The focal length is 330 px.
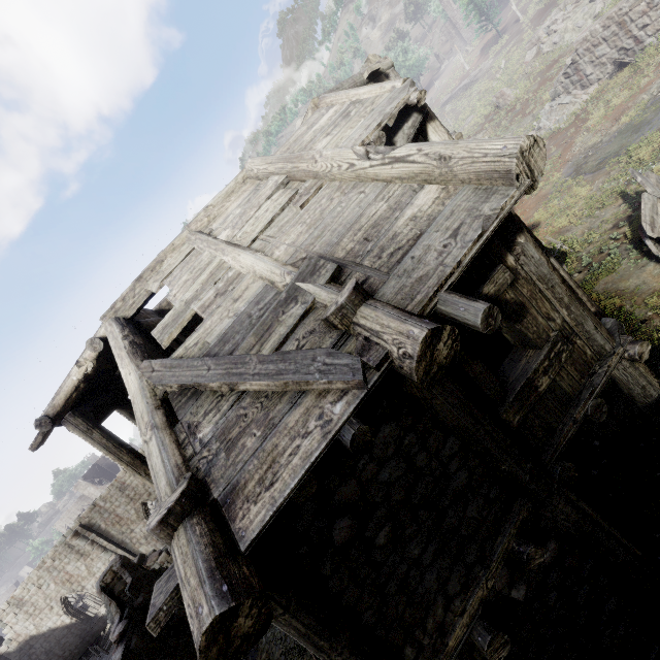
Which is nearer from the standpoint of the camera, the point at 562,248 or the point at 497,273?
the point at 497,273

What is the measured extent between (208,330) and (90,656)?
33.7 m

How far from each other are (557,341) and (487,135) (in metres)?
4.22

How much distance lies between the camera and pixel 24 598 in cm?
2348

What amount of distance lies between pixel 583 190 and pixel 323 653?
51.4ft

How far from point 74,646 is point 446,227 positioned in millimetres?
38256

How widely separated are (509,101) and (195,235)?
96.1 feet

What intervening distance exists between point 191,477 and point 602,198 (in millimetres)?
14760

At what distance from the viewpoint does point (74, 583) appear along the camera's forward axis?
24344mm

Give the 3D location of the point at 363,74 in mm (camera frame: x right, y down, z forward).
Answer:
(851, -6478, 8375)

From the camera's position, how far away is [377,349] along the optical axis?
2951mm

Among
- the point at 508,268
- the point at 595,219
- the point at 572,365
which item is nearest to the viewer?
the point at 508,268

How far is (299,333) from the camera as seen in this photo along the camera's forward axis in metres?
3.64

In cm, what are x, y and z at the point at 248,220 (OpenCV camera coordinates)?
(-152, -203, 611)

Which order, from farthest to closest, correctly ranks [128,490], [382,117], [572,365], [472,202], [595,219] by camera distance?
[128,490], [595,219], [382,117], [572,365], [472,202]

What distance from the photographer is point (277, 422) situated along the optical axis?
3.13m

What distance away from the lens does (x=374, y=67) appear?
8.23 metres

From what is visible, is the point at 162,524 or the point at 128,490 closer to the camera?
the point at 162,524

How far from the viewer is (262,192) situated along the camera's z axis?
21.1 feet

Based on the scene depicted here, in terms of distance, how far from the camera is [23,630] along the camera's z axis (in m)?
23.6

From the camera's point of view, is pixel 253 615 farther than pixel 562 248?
No

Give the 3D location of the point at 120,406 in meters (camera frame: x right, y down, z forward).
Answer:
(-5.81, 2.13, 9.13)

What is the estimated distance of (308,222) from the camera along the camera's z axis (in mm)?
5039
